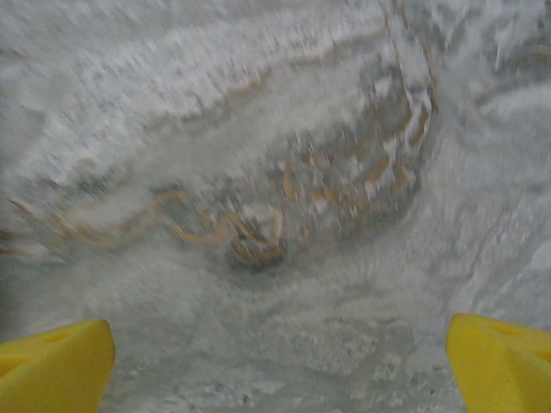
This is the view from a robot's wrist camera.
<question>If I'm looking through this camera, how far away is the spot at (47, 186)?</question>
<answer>11.6 centimetres from the camera.</answer>
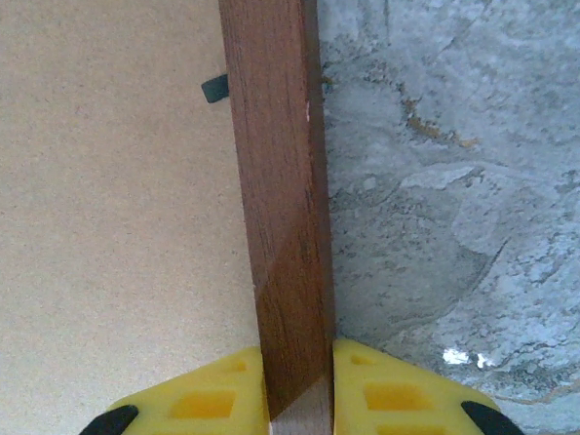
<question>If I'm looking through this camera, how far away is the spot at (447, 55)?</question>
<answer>7.4 centimetres from the camera.</answer>
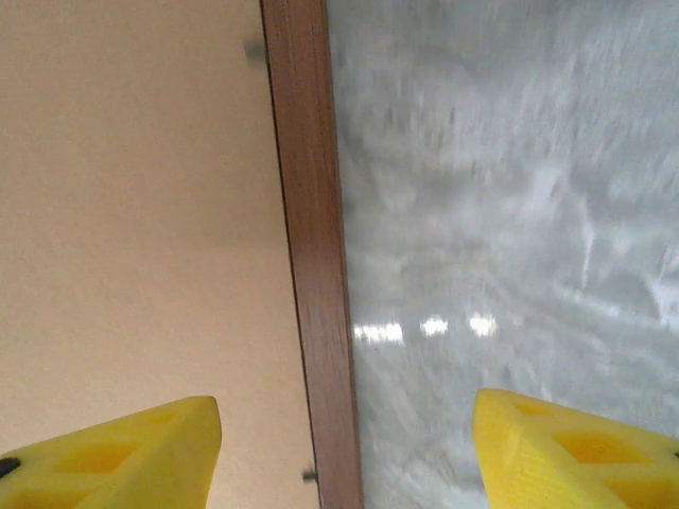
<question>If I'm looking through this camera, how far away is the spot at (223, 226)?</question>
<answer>13.8 centimetres from the camera.</answer>
